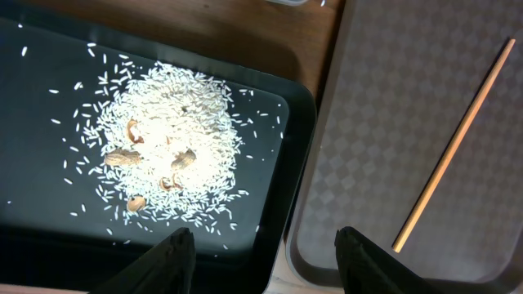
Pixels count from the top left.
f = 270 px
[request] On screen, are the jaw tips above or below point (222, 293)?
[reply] Above
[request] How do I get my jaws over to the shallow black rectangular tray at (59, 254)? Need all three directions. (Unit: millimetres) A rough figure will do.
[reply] Left: 166 millimetres; down: 100 millimetres; forward: 82 millimetres
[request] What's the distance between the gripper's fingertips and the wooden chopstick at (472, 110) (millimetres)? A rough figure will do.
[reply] 282 millimetres
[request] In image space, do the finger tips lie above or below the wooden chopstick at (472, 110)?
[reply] Below
